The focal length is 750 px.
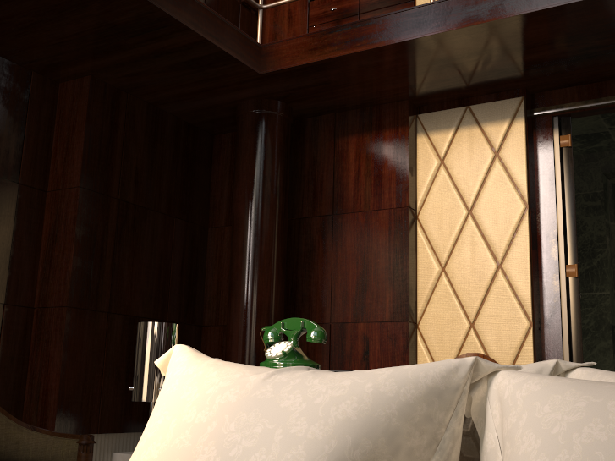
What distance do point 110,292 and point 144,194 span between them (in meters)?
0.61

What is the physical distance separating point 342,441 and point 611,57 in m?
3.23

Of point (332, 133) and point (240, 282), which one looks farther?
point (332, 133)

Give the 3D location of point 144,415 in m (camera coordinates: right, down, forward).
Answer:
(-0.88, 1.00, 4.06)

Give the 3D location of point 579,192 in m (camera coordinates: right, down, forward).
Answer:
(1.89, -0.26, 5.22)

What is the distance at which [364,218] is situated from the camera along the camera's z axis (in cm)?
412

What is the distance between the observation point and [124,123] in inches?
162

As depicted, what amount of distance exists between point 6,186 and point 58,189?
0.88 ft

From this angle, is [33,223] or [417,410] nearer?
[417,410]

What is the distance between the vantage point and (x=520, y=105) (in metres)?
3.90

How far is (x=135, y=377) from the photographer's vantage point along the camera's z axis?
1.71m

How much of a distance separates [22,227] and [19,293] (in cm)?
34

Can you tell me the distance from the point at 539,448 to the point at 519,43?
9.86 ft

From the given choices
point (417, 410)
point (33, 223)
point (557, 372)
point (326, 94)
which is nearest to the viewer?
point (417, 410)

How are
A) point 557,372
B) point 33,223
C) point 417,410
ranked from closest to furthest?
point 417,410 → point 557,372 → point 33,223

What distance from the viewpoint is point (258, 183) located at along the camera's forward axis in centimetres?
409

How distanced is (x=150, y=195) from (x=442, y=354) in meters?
1.83

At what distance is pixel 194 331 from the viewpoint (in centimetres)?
448

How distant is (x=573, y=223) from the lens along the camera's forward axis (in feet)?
12.5

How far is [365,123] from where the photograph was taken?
424 centimetres

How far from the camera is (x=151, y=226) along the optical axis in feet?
13.9

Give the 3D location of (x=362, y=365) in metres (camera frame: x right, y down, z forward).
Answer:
(0.29, 0.71, 3.95)

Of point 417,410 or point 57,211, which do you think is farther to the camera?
point 57,211
